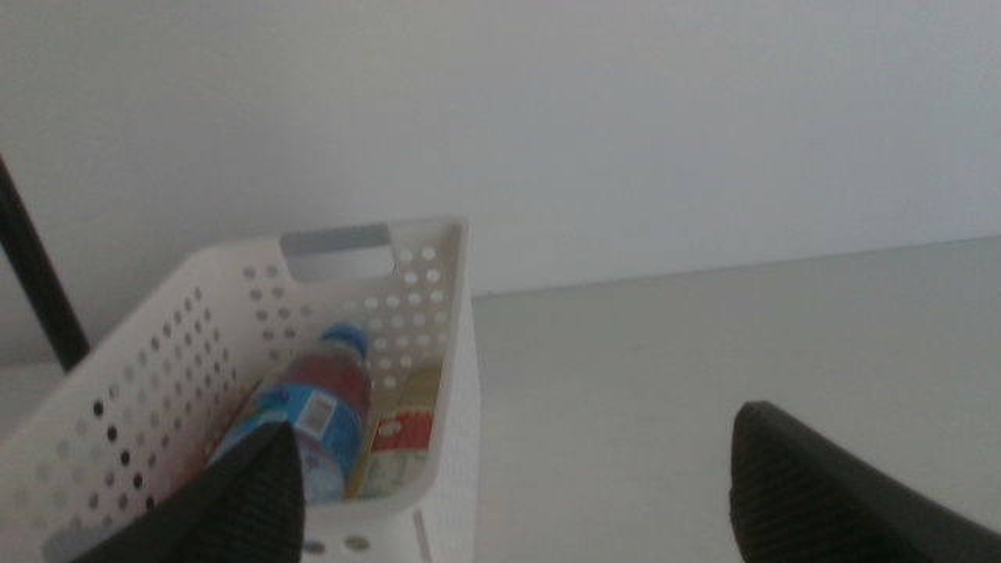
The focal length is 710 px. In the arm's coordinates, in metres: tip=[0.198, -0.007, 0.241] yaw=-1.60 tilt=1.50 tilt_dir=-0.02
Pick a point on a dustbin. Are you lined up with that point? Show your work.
Dustbin: pixel (454, 313)
Where the gripper would land if lowered straight down: below the image
Error right in the image ≈ -0.037 m
Error up in the image ≈ 0.233 m
Image right, in the arm's axes = (cos(yaw), sin(yaw)) = (cos(-1.60), sin(-1.60)) = (-0.029, -1.000)
Image up, in the arm's axes = (-sin(yaw), cos(yaw)) = (1.000, -0.029)
Move = error right × image right + error up × image up = -0.037 × (-0.029, -1.000) + 0.233 × (1.000, -0.029) = (0.234, 0.030) m
Goal = tip + move = (0.198, -0.007) + (0.234, 0.030) = (0.432, 0.023) m
Distance to move = √(0.234² + 0.030²) = 0.236 m
Lined up (within 0.02 m)? 0.236 ≥ 0.02, so no
